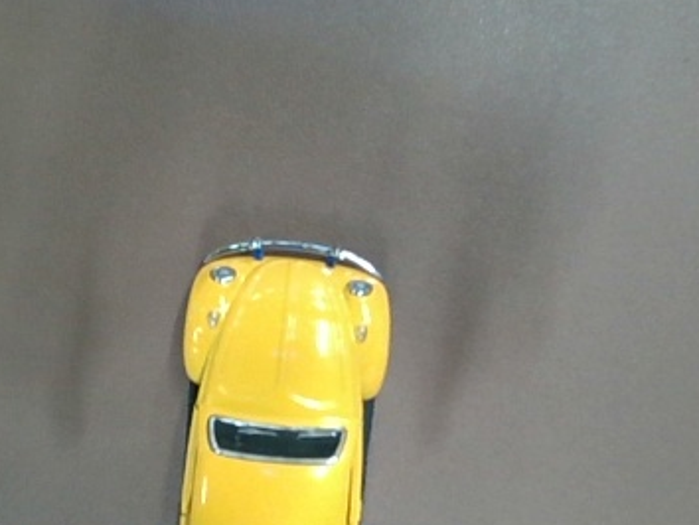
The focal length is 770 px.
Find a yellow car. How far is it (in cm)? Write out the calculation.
Pixel: (289, 320)
Endpoints: (187, 459), (364, 469)
Apparent size = √((364 − 187)² + (469 − 459)²) = 177 px
Actual size ≈ 4.0 cm
Depth = focal length × actual size / apparent size = 770 × 4.0 / 177 = 17.4 cm
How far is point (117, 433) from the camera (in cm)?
19.7
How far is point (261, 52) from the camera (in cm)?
18.1
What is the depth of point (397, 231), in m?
0.189
